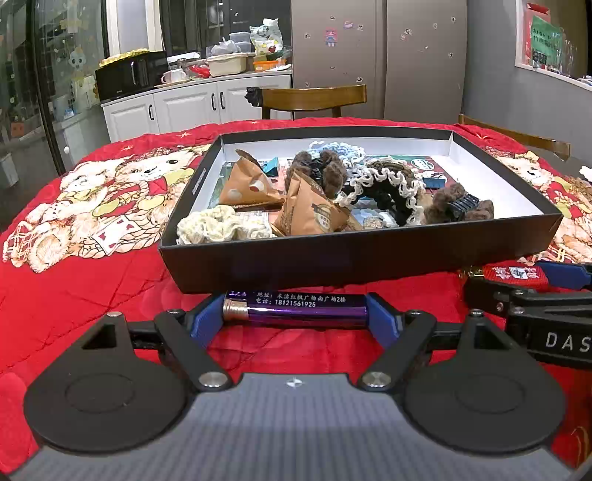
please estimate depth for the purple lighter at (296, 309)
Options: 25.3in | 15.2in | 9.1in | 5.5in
5.5in
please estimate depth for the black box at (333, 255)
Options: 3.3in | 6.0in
6.0in
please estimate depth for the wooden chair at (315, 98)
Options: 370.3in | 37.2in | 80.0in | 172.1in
37.2in
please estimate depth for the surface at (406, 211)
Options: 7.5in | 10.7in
7.5in
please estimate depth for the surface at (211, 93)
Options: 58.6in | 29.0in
58.6in
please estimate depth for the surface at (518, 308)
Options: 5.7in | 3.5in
3.5in
